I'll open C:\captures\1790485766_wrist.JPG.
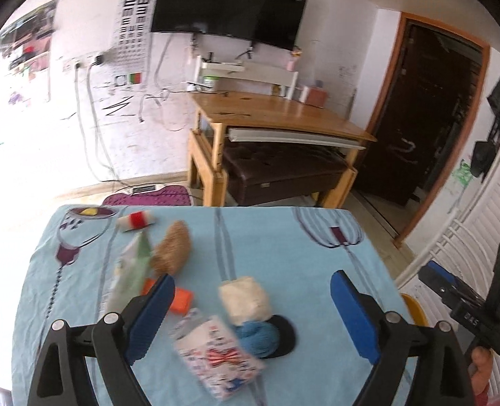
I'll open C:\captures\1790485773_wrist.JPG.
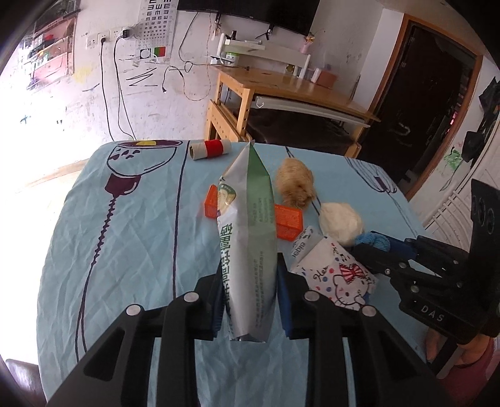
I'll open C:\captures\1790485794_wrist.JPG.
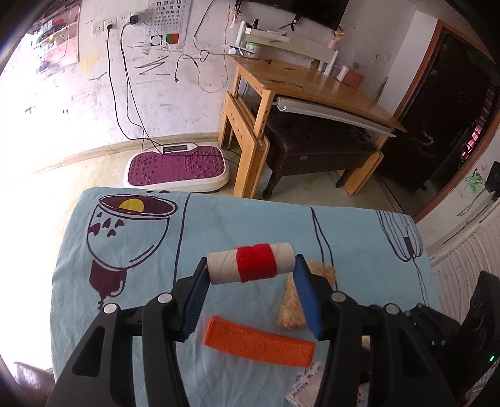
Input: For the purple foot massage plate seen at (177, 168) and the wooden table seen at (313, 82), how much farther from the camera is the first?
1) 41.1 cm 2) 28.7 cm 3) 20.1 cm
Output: 2) 28.7 cm
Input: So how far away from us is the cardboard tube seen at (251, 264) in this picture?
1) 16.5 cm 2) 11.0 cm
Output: 2) 11.0 cm
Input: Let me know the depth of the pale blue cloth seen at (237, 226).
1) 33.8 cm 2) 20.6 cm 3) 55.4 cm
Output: 2) 20.6 cm
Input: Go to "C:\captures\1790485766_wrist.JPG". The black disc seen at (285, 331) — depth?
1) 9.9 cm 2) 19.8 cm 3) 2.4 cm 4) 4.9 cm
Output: 2) 19.8 cm
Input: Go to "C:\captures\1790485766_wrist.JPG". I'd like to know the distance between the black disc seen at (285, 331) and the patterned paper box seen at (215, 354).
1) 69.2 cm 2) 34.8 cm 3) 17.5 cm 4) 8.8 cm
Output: 4) 8.8 cm
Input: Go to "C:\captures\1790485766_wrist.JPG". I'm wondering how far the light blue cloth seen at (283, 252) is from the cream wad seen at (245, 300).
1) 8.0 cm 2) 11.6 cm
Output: 2) 11.6 cm
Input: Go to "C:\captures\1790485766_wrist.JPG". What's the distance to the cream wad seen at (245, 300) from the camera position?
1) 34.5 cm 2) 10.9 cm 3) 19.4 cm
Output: 3) 19.4 cm
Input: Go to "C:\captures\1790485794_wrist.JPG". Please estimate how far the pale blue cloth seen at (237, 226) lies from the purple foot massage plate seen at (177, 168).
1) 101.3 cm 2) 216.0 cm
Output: 1) 101.3 cm
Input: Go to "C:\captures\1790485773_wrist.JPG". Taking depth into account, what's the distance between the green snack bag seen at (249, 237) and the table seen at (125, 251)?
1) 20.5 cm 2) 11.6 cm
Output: 2) 11.6 cm
